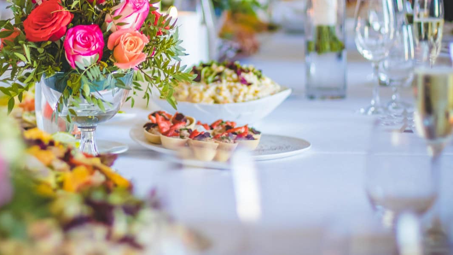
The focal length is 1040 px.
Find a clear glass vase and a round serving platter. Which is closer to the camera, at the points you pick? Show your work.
Clear glass vase: at (325, 35), depth ≈ 208.7 cm
Round serving platter: at (258, 154), depth ≈ 154.2 cm
Comparison: 154.2 < 208.7
Closer: round serving platter
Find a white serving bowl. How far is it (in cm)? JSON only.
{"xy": [228, 109], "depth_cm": 171.8}
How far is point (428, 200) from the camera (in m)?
1.163
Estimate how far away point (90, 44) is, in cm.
145.7
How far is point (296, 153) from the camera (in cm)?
156.7
